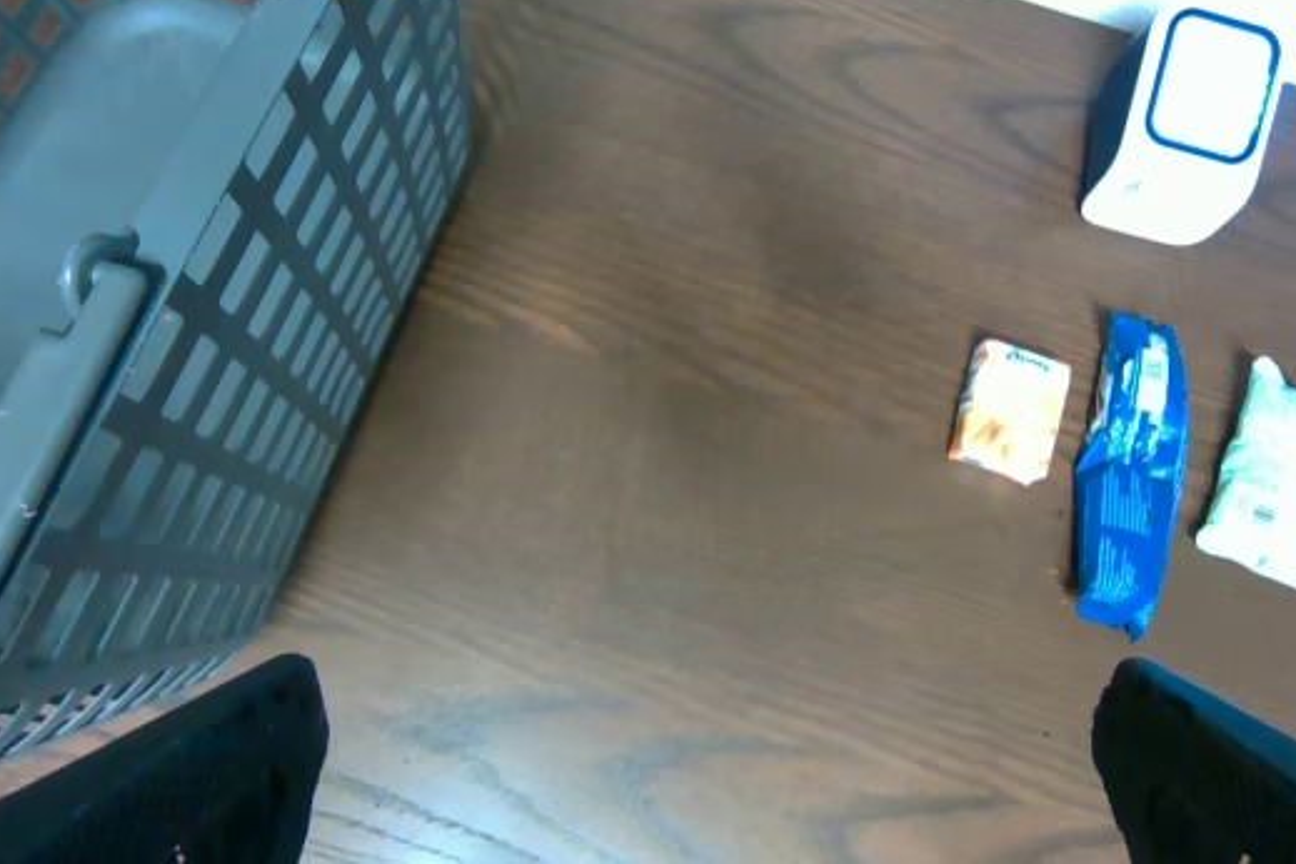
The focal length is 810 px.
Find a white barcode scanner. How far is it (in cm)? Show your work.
Location: (1184, 106)
Edge pixels: (1096, 102), (1265, 148)
Apparent span = sqrt((1265 - 1096)^2 + (148 - 102)^2) = 175 px
Physical span ≈ 10.5 cm
Distance = focal length * physical span / apparent span = 810 * 10.5 / 175 = 48.6 cm
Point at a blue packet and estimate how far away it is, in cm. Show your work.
Location: (1134, 455)
Edge pixels: (1099, 622), (1162, 324)
Apparent span = sqrt((1162 - 1099)^2 + (622 - 324)^2) = 305 px
Physical span ≈ 18.5 cm
Distance = focal length * physical span / apparent span = 810 * 18.5 / 305 = 49.1 cm
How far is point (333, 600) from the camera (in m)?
0.429
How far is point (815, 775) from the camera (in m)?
0.432
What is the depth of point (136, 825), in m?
0.068
